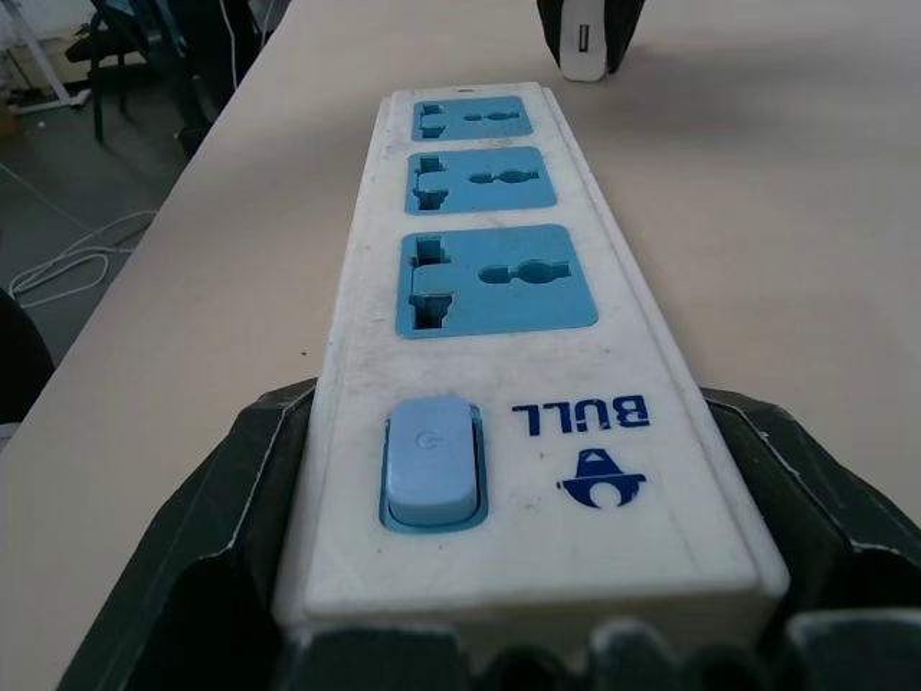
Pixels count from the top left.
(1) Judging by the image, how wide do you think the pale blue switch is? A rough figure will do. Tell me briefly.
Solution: About 1 cm across.
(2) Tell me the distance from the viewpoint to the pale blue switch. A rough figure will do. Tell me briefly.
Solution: It's roughly 7 cm from the lens.
